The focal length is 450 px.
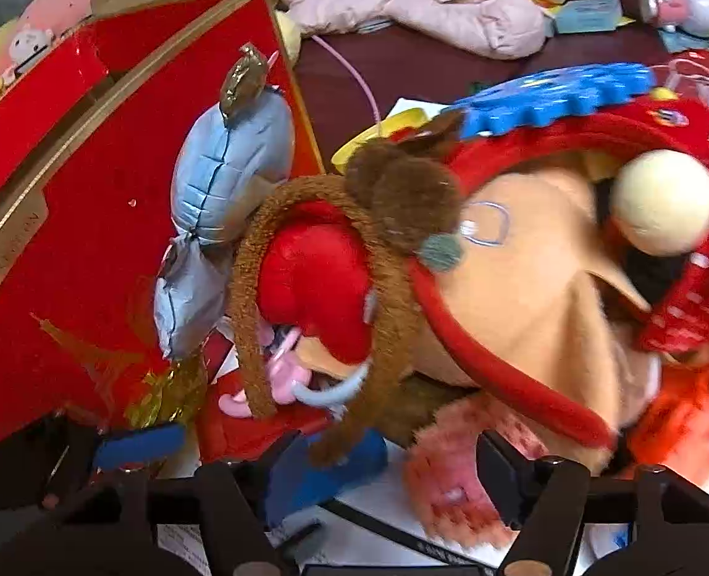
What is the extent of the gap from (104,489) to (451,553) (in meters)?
0.222

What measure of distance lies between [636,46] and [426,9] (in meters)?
0.362

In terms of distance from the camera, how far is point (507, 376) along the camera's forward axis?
0.158 metres

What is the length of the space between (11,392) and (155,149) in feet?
0.538

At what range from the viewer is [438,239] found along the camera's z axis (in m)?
0.156

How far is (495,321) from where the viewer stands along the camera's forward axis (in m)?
0.191

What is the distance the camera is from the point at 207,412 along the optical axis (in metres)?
0.309

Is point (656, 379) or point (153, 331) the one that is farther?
point (153, 331)

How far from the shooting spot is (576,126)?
0.186 m

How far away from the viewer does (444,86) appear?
60.7cm

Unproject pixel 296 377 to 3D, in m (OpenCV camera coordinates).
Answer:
(-0.032, 0.049, 0.252)

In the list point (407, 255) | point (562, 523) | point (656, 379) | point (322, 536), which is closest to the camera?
point (562, 523)

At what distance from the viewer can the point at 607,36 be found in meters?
0.636

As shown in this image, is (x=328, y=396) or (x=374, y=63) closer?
(x=328, y=396)

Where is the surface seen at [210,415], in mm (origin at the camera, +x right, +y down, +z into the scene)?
(-102, 87, 306)

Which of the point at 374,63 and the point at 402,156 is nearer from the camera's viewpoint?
the point at 402,156

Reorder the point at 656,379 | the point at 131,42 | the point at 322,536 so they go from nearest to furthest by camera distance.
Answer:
the point at 656,379
the point at 322,536
the point at 131,42

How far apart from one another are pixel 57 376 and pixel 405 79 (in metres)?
0.585

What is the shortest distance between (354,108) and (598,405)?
0.533 metres

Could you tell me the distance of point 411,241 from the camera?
0.158 metres

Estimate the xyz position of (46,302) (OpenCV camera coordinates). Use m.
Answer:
(-0.170, 0.004, 0.213)

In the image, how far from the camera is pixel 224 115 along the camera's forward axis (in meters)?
0.200

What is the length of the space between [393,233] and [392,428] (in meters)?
0.152
